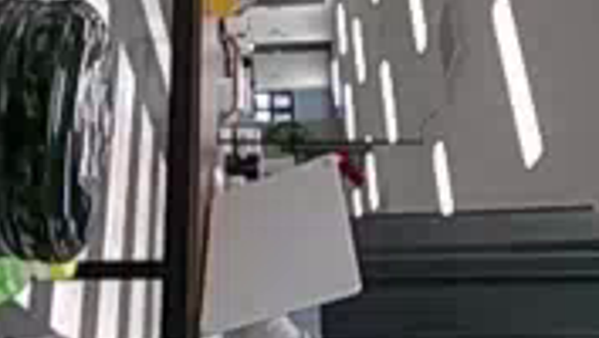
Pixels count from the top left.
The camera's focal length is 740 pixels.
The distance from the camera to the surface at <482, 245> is 6.4 feet.
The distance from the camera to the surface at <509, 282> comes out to 6.3 feet.
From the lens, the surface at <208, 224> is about 4.3 feet away.
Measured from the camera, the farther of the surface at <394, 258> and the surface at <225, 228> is the surface at <394, 258>.
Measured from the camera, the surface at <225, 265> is 4.0 feet away.
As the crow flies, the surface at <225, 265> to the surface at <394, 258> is 2.5 feet.
